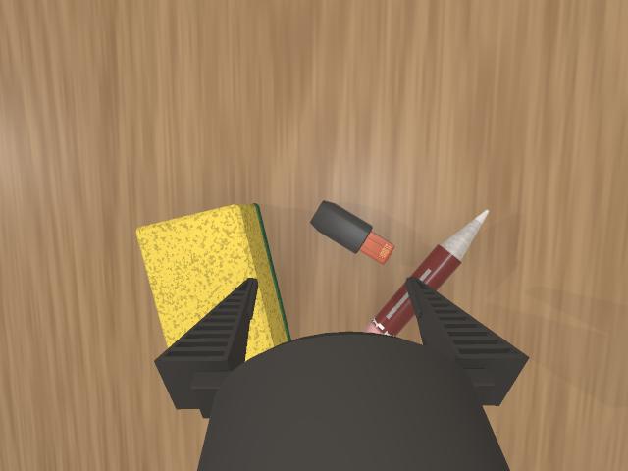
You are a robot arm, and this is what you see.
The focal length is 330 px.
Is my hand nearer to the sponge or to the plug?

the plug

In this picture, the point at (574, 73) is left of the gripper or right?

right

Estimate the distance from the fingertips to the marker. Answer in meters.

0.051m

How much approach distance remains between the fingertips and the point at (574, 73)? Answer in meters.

0.059m

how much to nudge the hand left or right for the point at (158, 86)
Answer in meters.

left 0.097m

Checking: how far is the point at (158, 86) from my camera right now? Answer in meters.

0.189m

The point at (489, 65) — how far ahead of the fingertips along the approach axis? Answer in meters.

0.068m

